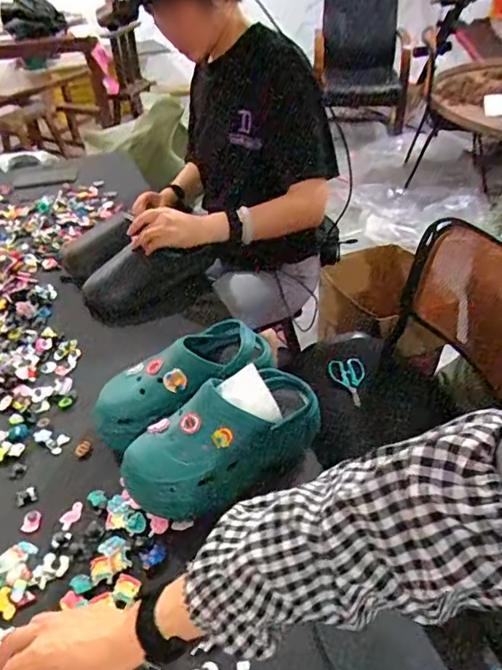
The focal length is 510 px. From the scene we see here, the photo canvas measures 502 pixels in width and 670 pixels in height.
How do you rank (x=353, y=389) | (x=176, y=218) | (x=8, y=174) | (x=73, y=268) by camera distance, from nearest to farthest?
1. (x=176, y=218)
2. (x=73, y=268)
3. (x=353, y=389)
4. (x=8, y=174)

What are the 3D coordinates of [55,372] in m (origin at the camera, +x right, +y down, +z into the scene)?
(-0.315, 0.060, 0.819)

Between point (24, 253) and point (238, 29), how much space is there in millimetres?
616

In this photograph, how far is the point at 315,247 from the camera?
1151 millimetres

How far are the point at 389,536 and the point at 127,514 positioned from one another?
41.8cm

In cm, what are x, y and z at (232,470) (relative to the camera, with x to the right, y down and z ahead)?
(-2.2, 16.0, 59.8)

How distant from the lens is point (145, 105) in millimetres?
1874

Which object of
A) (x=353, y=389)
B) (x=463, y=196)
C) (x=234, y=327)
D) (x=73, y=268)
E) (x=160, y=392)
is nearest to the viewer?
(x=160, y=392)

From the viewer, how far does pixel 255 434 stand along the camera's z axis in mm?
610

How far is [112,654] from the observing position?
1.361 feet

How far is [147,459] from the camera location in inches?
23.16

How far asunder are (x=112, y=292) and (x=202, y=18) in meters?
0.539

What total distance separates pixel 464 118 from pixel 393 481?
8.880ft

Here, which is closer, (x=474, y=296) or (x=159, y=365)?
(x=159, y=365)

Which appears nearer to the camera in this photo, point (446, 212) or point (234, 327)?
point (234, 327)

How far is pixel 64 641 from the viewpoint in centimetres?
43.0

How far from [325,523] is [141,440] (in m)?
0.341

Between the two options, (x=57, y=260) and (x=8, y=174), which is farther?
(x=8, y=174)

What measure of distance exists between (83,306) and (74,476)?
14.22 inches

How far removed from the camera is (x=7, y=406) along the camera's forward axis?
2.522 feet

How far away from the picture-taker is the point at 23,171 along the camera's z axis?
4.795ft

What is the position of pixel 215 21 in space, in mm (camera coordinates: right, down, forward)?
(-67, -590, 964)

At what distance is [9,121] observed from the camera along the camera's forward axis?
2411 mm
